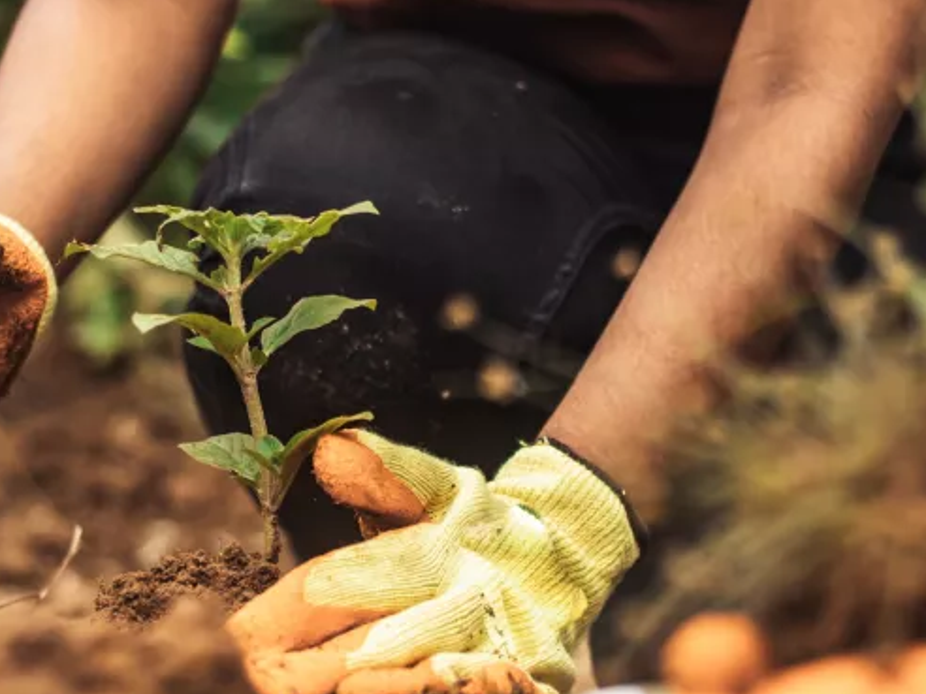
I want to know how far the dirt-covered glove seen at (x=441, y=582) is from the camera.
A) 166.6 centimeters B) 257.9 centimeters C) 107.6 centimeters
C
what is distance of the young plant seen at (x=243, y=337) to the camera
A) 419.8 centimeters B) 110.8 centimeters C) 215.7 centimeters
B
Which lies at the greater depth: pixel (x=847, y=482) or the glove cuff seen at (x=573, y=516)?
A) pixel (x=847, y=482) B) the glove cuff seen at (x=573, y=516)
B
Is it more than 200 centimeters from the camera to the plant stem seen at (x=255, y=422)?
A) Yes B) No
B
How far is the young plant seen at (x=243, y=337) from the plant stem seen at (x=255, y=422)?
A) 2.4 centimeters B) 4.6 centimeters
B
